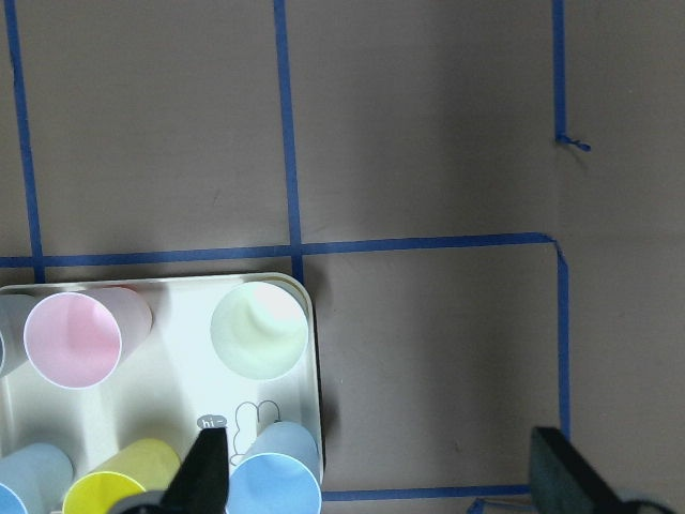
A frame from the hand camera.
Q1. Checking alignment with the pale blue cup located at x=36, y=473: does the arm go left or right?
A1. left

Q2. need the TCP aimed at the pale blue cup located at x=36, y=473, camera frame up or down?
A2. down

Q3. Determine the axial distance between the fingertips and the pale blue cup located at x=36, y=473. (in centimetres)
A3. 25.1 cm

